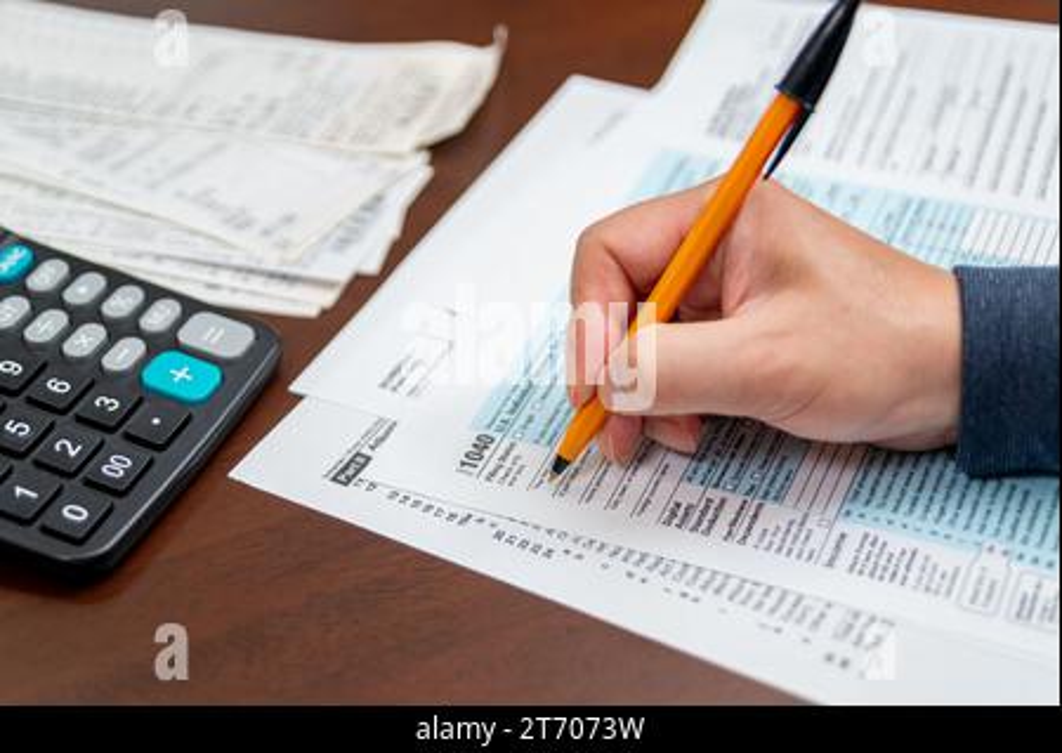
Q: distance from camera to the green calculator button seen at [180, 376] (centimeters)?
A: 46.5 cm
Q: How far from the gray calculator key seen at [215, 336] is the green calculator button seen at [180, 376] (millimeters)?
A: 18 mm
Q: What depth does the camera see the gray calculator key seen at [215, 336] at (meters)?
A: 0.477 m
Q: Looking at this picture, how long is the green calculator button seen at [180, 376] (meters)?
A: 0.020 m
